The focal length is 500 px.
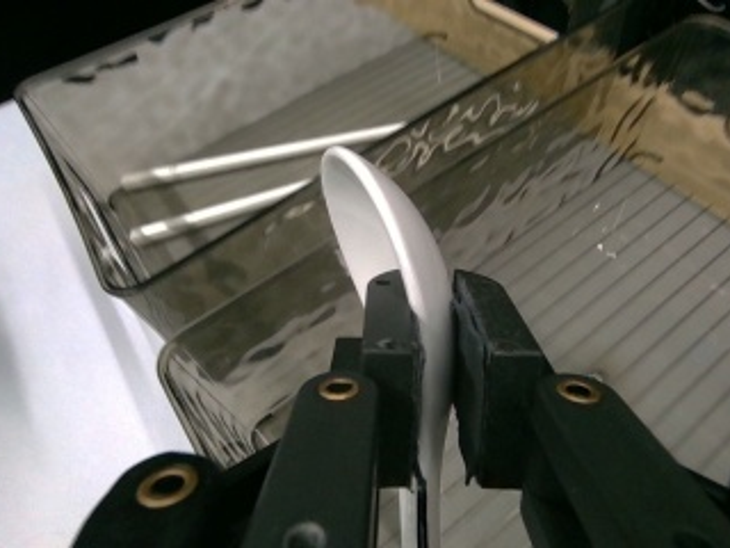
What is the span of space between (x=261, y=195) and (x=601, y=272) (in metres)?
0.182

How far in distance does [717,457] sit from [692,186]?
0.138 metres

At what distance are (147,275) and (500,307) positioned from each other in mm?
216

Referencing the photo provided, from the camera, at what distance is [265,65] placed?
0.994 feet

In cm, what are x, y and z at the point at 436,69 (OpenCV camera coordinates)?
(4.7, -13.3, 32.2)

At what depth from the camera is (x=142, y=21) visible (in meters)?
0.412

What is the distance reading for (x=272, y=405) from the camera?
21.2cm

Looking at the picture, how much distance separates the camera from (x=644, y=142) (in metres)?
0.256

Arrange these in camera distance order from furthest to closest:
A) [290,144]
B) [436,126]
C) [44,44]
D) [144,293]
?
[44,44]
[290,144]
[436,126]
[144,293]

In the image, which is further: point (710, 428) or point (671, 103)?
point (671, 103)

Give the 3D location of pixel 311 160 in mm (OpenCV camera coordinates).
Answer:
(-31, -66, 291)

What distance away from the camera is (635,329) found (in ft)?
0.687

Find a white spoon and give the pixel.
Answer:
(386, 234)

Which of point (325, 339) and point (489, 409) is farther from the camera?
point (325, 339)

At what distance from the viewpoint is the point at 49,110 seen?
0.250 metres

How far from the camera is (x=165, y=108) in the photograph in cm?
28.6

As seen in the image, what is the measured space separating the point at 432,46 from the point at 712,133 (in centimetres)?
18.4

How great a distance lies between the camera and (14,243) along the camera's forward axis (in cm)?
28.9
